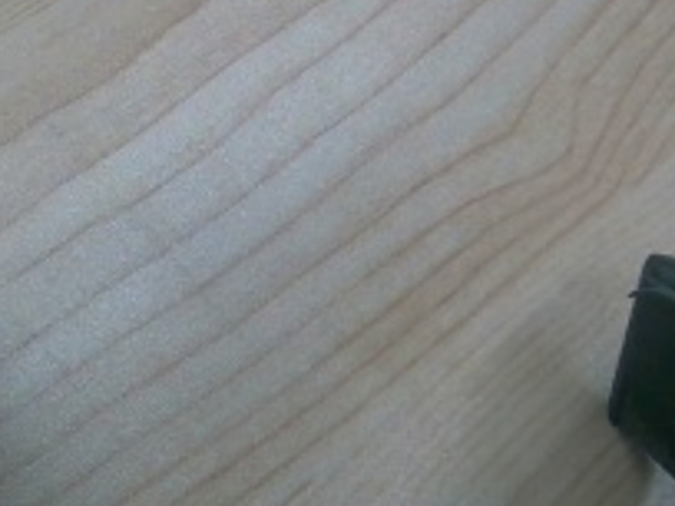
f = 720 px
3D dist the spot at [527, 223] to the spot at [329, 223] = 3.0 centimeters
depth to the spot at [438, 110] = 12.0 centimeters
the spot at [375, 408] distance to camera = 9.7 centimeters
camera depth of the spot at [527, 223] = 11.4 centimeters
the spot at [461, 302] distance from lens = 10.6 centimeters
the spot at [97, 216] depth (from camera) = 10.2 centimeters
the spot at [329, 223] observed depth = 10.8 centimeters
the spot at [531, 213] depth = 11.5 centimeters
